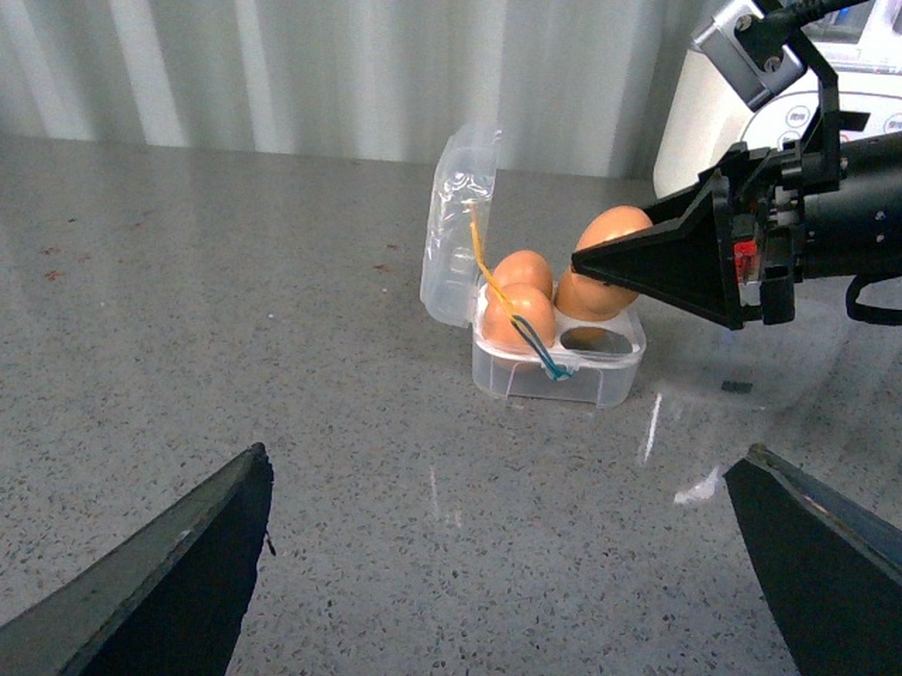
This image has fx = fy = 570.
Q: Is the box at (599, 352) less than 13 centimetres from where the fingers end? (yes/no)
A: No.
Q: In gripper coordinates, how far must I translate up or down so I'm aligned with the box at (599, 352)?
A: 9.3 centimetres down.
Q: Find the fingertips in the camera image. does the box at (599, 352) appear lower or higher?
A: Higher.
